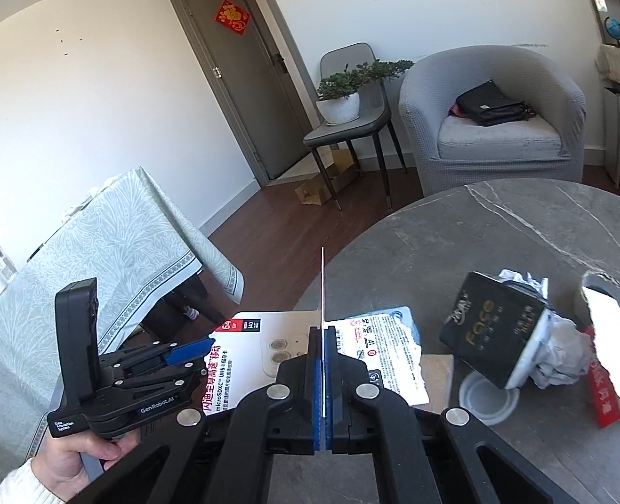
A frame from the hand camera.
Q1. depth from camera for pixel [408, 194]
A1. 141 centimeters

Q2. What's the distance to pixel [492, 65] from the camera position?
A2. 94 centimeters

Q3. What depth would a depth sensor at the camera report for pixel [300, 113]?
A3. 268 centimeters

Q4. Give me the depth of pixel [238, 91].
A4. 214 centimeters

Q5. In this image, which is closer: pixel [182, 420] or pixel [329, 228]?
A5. pixel [182, 420]

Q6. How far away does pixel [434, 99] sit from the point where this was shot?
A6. 98 centimeters

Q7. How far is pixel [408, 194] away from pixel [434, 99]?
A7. 55 centimeters

